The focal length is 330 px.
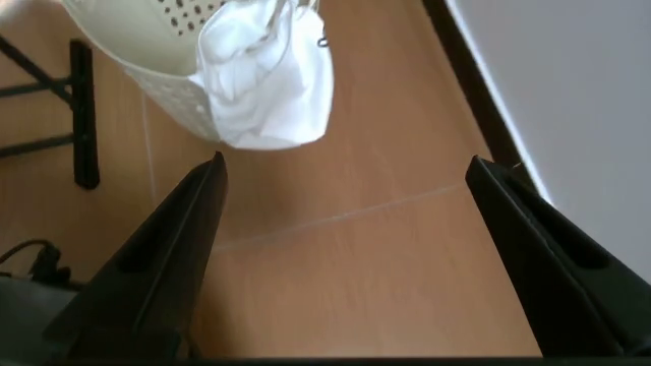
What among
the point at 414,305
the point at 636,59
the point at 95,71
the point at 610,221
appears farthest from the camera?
the point at 95,71

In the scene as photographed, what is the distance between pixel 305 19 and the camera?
46.8 centimetres

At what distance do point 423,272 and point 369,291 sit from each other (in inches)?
5.10

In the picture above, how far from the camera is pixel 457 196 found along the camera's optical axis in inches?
31.43

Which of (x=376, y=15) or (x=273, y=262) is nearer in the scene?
(x=273, y=262)

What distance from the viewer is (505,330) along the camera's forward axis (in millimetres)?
705

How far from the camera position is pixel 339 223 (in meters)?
0.76

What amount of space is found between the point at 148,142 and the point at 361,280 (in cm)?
60.2

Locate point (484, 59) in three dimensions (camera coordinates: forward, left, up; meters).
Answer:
(0.793, -0.389, 0.304)

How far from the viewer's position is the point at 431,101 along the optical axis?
2.886ft

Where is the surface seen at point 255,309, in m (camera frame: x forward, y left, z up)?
(0.692, 0.144, -0.263)

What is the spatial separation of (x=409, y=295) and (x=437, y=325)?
0.278 ft

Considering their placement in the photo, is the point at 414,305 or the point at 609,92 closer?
the point at 609,92

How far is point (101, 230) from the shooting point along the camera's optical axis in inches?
28.50

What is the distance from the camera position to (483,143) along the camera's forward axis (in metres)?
0.85

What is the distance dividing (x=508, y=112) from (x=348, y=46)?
17.76 inches

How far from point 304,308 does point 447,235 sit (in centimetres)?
36.5

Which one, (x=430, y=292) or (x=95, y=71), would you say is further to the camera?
(x=95, y=71)

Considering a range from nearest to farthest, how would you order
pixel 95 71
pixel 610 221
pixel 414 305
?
pixel 610 221 → pixel 414 305 → pixel 95 71

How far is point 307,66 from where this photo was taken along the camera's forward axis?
49.2 cm

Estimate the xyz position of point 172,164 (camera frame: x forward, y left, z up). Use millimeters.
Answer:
(782, 362, 49)

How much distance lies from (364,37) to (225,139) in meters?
0.63

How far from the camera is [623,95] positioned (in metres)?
0.51
